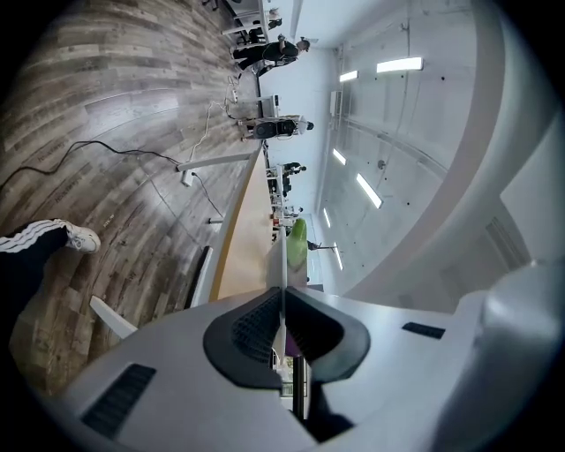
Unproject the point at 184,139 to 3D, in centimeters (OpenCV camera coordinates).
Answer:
(-87.9, -76.8, 91.7)

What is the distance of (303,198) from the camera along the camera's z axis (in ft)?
22.12

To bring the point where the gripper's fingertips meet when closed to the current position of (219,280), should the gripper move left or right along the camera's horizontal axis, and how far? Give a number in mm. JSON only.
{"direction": "left", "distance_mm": 156}

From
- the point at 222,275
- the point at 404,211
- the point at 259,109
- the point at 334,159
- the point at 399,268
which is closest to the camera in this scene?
the point at 222,275

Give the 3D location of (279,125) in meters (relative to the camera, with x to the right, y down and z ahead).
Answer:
(-0.044, -1.761, 2.062)

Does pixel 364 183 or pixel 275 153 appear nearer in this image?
pixel 364 183

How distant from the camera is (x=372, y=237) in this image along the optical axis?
3633 mm

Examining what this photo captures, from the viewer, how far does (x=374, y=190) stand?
7.849ft

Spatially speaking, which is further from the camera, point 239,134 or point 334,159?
point 334,159

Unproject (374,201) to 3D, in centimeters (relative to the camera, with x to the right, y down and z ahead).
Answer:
(191.0, -46.4, 240.1)

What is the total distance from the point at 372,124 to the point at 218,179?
161.23 inches

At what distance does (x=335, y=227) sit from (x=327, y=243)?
868 millimetres

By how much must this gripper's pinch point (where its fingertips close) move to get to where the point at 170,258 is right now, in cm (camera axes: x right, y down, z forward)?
(-85.3, 20.6, 71.7)

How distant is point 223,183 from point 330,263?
18.637 feet

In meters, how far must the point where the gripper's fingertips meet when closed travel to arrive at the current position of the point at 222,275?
0.25

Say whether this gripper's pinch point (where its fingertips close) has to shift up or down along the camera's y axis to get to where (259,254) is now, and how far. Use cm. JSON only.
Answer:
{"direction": "down", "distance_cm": 10.9}

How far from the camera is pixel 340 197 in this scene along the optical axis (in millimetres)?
5860

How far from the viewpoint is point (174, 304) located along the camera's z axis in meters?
0.77

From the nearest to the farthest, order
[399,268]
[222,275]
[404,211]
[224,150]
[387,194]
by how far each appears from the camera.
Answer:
[222,275] → [399,268] → [224,150] → [404,211] → [387,194]

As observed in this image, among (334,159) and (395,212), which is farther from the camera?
(334,159)

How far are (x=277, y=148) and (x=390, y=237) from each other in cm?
522.8

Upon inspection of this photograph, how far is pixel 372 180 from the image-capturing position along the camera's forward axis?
3.40 m

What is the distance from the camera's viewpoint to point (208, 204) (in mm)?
1392

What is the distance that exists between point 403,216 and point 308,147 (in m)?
4.48

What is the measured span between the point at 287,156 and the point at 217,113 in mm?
4453

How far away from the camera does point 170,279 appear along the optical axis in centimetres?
79.5

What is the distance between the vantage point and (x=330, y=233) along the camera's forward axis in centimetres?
629.6
